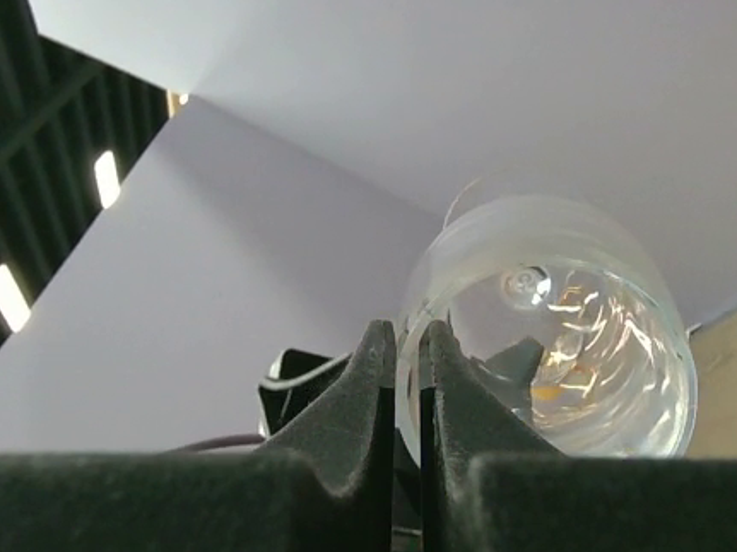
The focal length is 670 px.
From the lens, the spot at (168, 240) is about 41.3 in away.
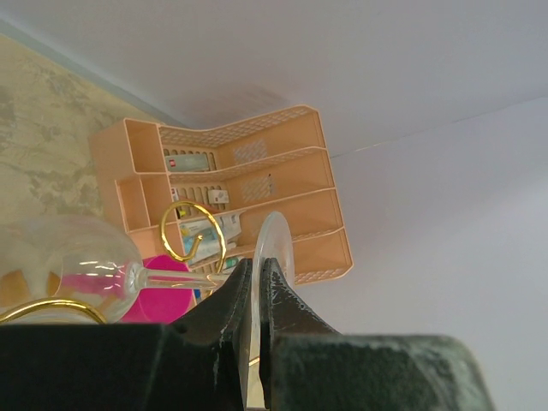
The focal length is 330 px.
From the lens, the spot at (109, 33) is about 19.6 in away.
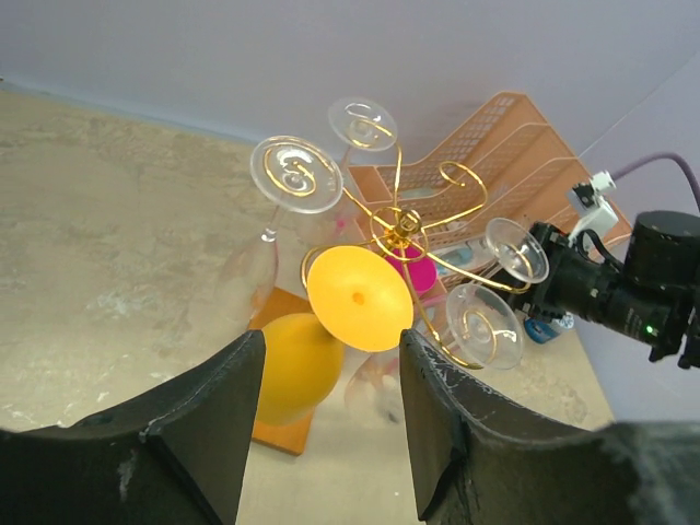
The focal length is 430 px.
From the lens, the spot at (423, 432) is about 3.8 in away.
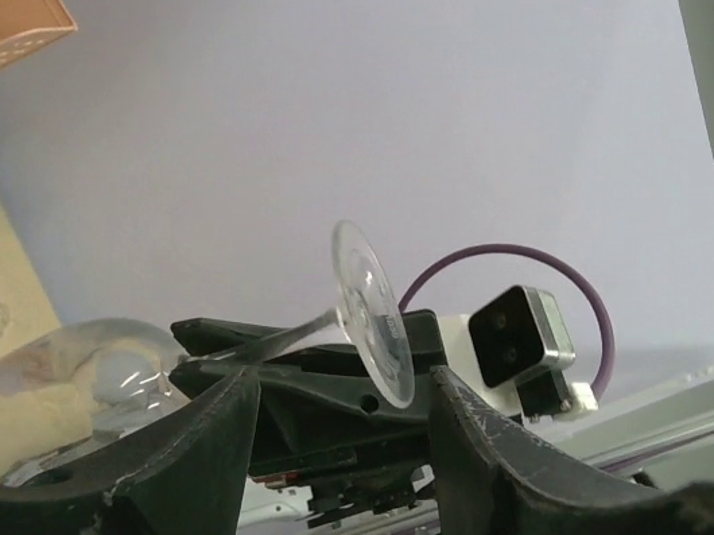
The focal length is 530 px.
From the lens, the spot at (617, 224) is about 28.6 in away.
